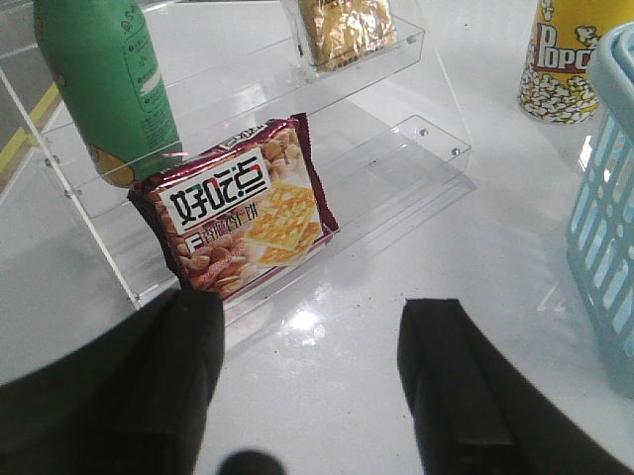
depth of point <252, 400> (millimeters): 353
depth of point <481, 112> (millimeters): 587
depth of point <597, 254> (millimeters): 371
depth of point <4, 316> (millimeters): 407
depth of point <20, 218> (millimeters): 485
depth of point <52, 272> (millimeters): 437
